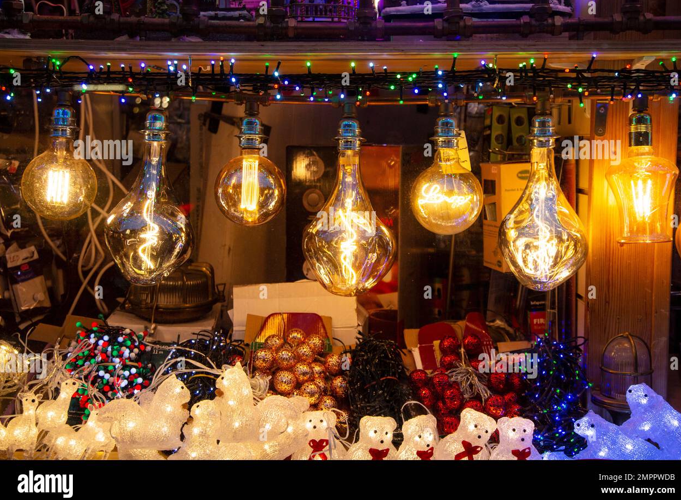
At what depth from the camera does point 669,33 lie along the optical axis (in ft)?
7.08

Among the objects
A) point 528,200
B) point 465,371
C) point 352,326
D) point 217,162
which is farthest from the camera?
point 217,162

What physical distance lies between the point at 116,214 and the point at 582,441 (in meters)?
1.52

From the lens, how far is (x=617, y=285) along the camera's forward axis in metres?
2.22

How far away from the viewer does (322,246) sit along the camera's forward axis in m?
1.60

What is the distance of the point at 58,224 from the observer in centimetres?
304

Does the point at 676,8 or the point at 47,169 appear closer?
the point at 47,169

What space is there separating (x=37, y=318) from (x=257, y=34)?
197 centimetres

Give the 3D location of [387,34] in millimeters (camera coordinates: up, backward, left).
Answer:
(649, -1843, -142)

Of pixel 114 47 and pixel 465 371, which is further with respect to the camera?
pixel 465 371

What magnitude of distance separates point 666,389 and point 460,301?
94 cm

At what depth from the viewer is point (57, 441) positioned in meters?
1.77

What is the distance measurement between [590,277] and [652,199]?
26.7 inches

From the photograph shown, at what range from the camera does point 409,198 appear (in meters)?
2.86

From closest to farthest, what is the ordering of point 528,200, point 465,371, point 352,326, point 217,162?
point 528,200 → point 465,371 → point 352,326 → point 217,162

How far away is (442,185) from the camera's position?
1589 millimetres

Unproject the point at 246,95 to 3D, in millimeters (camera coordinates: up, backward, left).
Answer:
(439, -1741, 266)

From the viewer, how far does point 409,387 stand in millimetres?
2104

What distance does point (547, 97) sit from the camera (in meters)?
1.68

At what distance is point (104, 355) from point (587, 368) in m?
1.76

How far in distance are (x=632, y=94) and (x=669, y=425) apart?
0.92 metres

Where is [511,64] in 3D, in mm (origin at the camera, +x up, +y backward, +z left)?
(555, -1828, -511)

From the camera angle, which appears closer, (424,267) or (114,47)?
(114,47)
